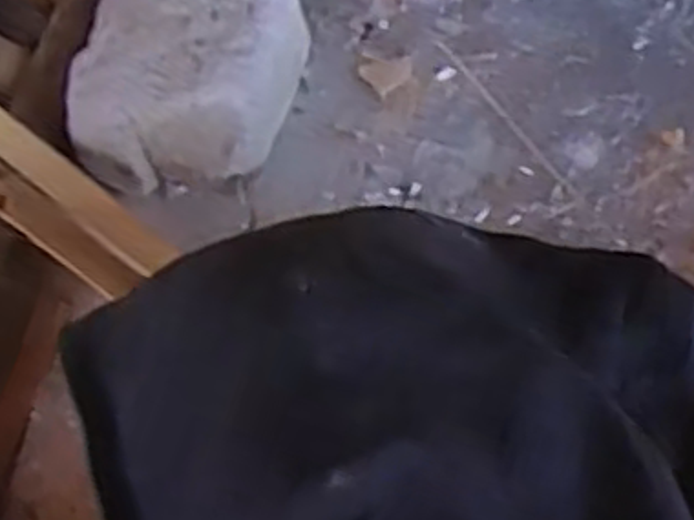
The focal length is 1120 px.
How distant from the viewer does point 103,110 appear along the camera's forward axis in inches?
26.48

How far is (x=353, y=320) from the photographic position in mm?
439

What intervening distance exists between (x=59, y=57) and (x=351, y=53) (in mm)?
191

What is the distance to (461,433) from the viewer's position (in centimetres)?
42.3

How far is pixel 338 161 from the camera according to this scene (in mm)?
725

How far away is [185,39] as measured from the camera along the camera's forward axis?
2.218 feet

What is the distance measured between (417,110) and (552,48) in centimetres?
10.6

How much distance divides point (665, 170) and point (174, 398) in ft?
1.302

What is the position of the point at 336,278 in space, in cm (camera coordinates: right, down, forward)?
(-0.3, 0.7, 44.9)

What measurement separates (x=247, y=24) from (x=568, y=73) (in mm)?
221

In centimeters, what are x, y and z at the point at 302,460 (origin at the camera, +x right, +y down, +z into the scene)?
(-1.6, 7.3, 40.8)

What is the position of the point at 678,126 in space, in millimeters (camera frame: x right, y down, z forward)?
(216, -87, 721)

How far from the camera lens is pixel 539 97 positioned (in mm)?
742

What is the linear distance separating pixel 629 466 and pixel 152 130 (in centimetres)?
37.3

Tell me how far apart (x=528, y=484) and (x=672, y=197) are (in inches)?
13.29

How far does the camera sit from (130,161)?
68.8cm

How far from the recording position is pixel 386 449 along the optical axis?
40.5cm

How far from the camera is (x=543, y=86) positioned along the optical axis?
746 millimetres
